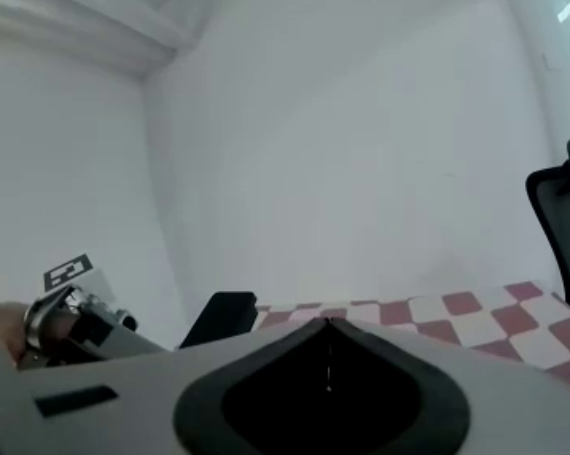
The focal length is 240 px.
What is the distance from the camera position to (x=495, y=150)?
738 mm

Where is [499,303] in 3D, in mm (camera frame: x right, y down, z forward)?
(409, 164, 357)

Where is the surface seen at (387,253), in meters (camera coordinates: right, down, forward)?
(0.456, 0.126, 1.019)

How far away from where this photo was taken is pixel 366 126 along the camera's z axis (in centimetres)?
92.9

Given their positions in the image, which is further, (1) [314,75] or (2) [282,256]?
(2) [282,256]

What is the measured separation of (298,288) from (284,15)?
139.7cm

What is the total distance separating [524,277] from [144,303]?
202.7 cm

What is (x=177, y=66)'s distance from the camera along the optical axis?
124.0 cm

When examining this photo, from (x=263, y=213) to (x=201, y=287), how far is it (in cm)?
66.5

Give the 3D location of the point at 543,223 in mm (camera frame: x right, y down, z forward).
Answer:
(773, 14, 482)

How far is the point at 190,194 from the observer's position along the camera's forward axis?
4.495 feet

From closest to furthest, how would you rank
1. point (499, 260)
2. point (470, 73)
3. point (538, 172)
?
point (538, 172), point (470, 73), point (499, 260)

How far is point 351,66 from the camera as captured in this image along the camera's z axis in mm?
889

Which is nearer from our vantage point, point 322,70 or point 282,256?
point 322,70

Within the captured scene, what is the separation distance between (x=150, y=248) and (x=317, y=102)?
128.5 centimetres

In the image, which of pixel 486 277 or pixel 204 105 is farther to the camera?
pixel 204 105

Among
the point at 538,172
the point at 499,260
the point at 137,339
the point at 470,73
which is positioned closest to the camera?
the point at 137,339

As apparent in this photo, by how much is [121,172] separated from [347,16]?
1.48 m

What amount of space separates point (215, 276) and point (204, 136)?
0.79 m

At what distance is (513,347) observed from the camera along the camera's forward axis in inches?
9.92

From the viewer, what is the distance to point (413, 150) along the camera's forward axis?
2.884 feet

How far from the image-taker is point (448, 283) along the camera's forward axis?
94.1 centimetres

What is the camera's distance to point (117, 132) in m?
1.26
